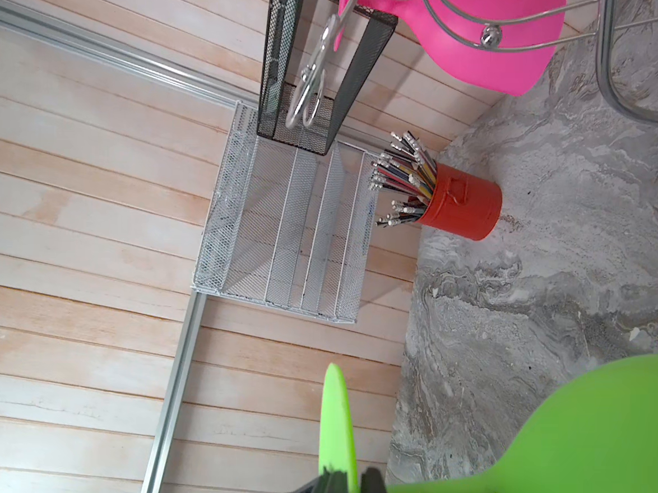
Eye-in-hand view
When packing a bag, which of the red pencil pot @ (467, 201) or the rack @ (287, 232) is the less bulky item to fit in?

the red pencil pot

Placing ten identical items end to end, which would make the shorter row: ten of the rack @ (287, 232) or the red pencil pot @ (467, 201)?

the red pencil pot

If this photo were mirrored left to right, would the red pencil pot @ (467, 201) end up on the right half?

no

